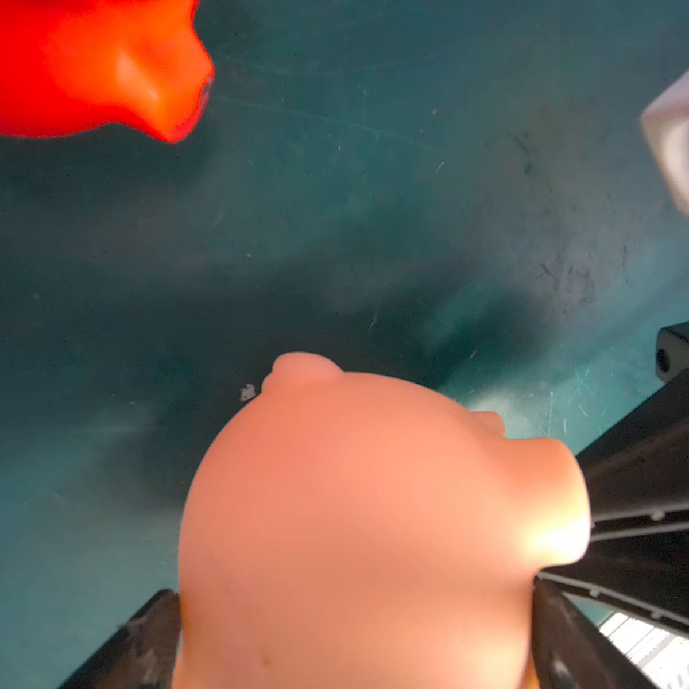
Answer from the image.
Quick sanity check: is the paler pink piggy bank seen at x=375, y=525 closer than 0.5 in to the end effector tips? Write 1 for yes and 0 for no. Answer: 0
